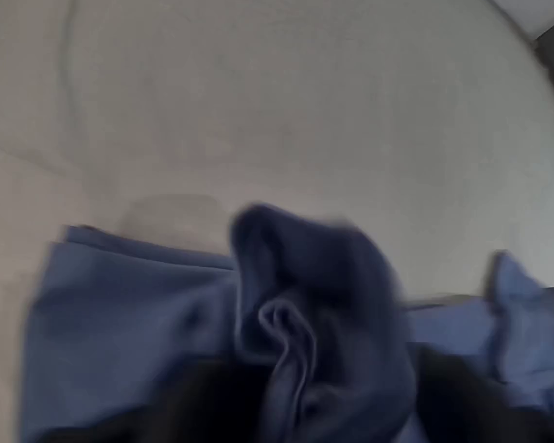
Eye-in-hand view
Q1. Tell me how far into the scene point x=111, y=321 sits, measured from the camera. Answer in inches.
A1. I'd say 3.9 in.

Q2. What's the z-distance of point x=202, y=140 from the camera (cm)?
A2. 13.6 cm, roughly.

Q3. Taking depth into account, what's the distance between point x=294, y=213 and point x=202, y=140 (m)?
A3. Estimated: 0.060 m.

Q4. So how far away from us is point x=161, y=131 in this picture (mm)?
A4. Roughly 130 mm.

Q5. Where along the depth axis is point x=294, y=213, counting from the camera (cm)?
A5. Estimated at 14.0 cm.

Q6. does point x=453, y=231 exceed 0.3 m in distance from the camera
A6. no

